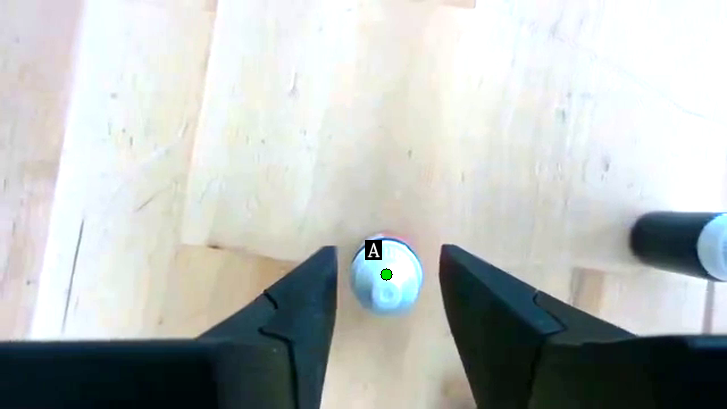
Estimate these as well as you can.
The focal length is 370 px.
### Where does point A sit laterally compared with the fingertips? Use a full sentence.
The off-center distance of point A from the gripper centerline is 4 millimetres to the left.

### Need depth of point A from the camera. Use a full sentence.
Point A has a depth from the camera of 97 millimetres.

